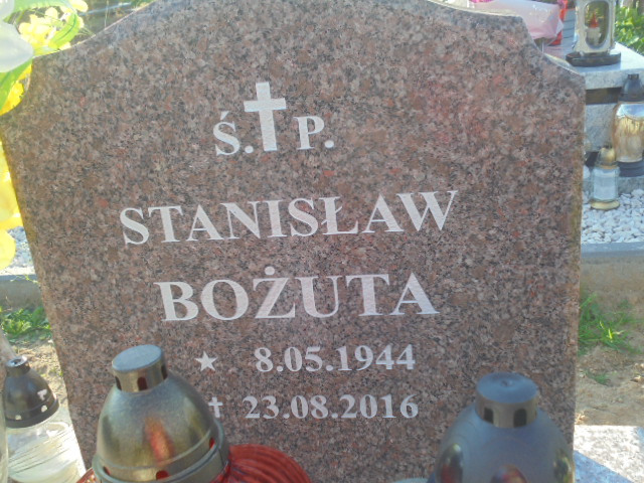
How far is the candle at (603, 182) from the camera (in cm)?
192.3
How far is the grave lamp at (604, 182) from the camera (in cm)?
192.3
